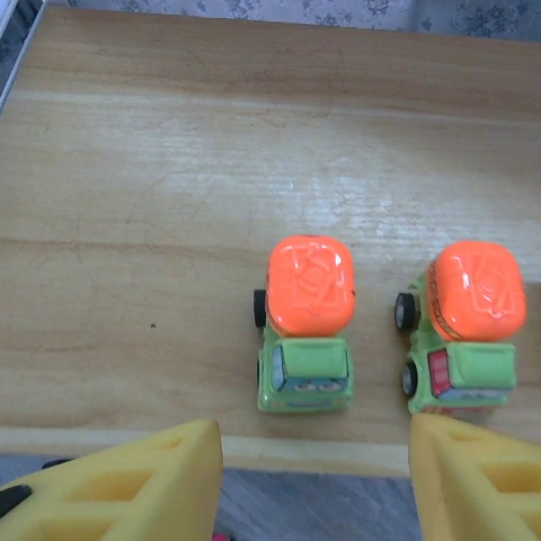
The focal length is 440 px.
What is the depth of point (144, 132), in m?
0.184
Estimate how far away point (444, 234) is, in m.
0.171
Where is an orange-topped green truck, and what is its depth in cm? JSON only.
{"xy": [464, 304], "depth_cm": 12.3}
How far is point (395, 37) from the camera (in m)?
0.211
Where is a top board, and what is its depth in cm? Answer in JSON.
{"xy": [162, 147], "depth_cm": 18.2}
